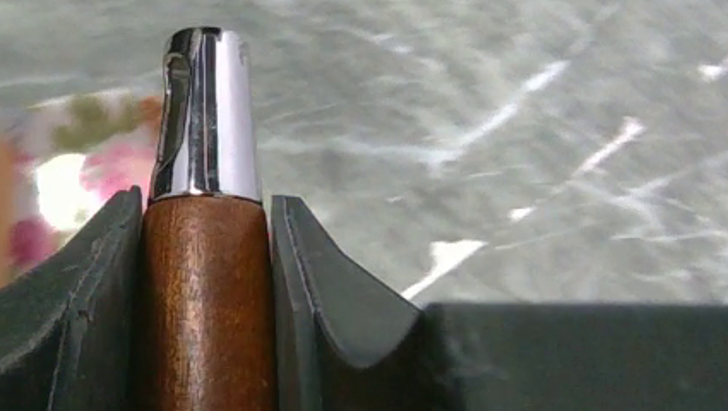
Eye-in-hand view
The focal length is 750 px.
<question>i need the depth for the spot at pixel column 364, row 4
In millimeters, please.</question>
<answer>around 308 millimeters</answer>
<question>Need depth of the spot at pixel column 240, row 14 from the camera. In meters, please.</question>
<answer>around 0.278 meters</answer>
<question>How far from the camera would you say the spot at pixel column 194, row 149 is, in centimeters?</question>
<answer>around 12.8 centimeters</answer>
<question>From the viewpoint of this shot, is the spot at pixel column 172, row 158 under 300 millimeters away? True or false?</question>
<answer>true</answer>
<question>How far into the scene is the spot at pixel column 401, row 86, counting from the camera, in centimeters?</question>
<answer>around 29.4 centimeters</answer>
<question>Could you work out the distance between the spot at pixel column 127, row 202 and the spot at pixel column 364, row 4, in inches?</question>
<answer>around 7.8 inches</answer>
